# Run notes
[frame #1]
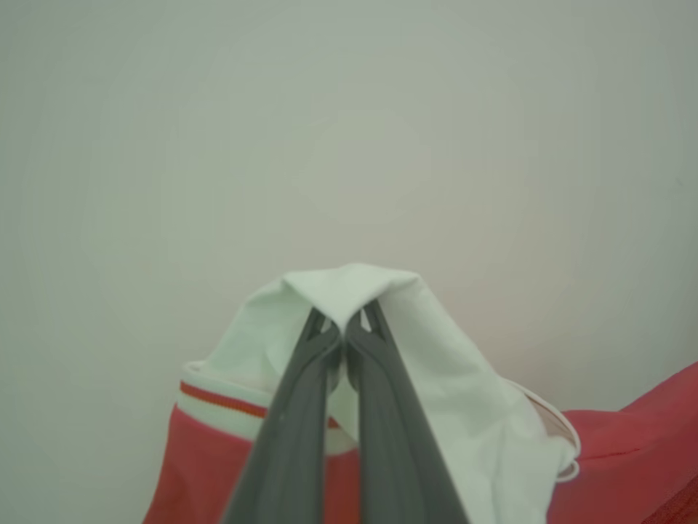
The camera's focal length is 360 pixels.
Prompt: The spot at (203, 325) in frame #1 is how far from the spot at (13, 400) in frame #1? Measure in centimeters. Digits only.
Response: 15.4

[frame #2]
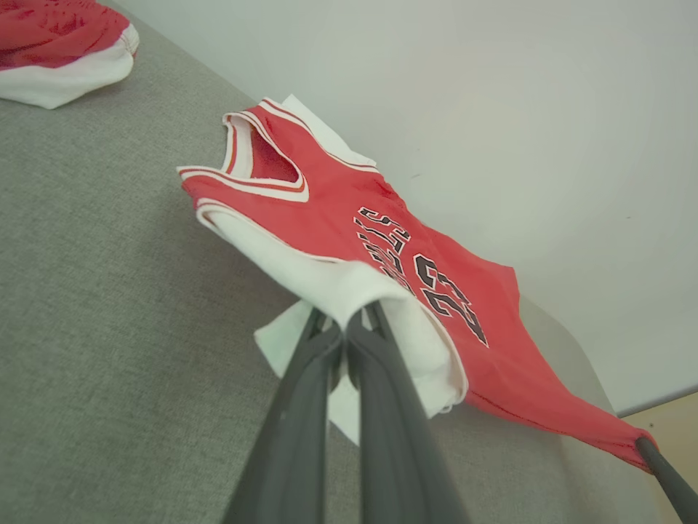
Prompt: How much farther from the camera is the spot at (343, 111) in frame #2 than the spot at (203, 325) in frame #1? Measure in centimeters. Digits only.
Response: 26.1

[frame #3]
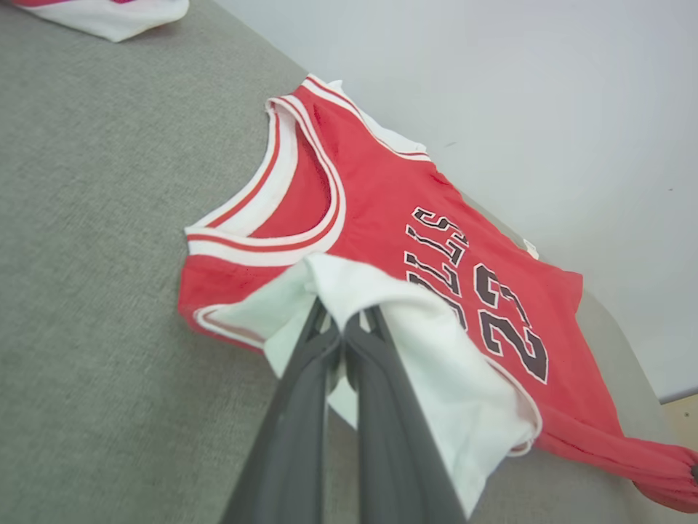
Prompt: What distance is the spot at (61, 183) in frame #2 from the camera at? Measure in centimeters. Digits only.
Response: 18.1

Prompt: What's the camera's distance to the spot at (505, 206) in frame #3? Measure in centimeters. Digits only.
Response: 70.3

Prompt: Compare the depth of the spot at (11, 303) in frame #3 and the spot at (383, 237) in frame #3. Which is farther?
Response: spot at (383, 237) in frame #3

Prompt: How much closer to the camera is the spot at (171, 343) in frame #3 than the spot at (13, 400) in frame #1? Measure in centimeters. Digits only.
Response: 10.2

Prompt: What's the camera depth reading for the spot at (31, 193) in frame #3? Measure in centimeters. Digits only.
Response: 14.4

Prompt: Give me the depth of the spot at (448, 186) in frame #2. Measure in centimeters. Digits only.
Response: 64.3

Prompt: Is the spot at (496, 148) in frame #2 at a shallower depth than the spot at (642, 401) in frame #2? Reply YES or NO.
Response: YES

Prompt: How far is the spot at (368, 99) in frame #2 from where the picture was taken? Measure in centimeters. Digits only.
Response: 54.4

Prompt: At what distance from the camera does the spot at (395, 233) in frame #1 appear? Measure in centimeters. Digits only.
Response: 32.8

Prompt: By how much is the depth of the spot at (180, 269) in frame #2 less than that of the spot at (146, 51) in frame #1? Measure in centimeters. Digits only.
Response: 6.8

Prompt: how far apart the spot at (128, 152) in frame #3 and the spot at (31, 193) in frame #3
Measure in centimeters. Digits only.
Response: 5.1

